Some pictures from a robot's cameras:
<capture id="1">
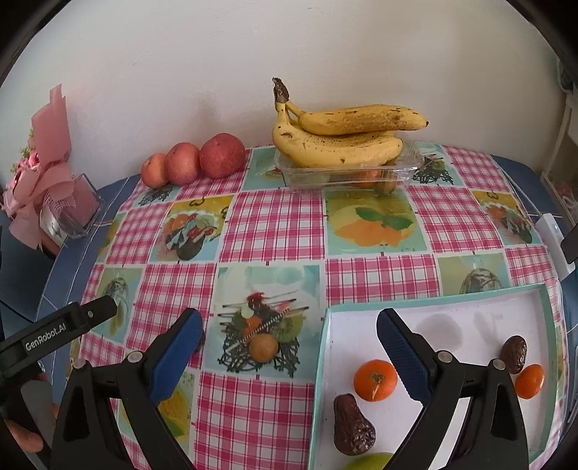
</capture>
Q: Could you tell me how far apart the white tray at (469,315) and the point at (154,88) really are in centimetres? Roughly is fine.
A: About 60 centimeters
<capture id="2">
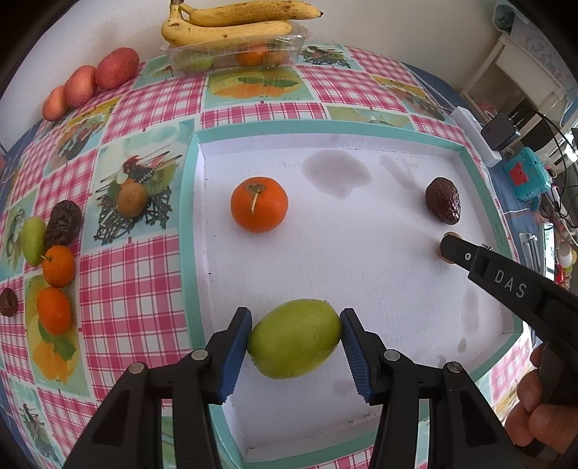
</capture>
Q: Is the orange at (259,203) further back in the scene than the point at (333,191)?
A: No
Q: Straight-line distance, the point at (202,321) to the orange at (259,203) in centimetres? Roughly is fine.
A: About 8 centimeters
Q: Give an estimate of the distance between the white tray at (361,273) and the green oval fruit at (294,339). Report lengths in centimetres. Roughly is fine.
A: About 8 centimeters
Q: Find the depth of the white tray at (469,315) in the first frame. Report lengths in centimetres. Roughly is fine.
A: About 17 centimeters
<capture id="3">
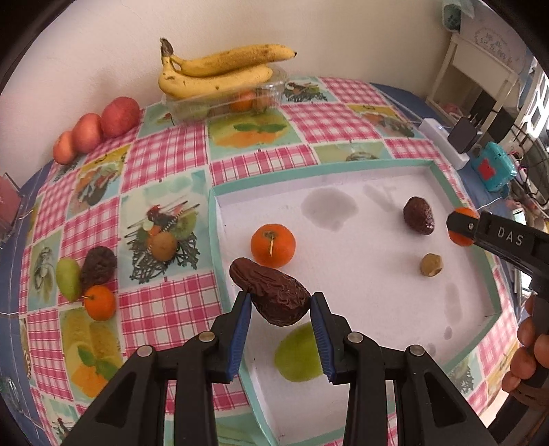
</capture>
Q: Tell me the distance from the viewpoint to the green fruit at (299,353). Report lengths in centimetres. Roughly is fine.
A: About 12 centimeters
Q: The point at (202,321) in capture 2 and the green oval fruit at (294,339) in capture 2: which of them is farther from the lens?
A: The point at (202,321) in capture 2
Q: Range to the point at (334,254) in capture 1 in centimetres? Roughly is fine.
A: About 23 centimeters
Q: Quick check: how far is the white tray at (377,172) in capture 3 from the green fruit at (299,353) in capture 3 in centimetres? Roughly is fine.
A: About 21 centimeters
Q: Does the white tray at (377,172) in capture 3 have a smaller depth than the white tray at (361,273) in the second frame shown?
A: No
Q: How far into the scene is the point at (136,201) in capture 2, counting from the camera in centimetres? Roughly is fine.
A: About 13 centimeters
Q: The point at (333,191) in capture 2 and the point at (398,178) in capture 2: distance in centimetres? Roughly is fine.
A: About 7 centimeters
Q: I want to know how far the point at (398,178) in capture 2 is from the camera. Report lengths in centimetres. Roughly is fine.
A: About 18 centimeters
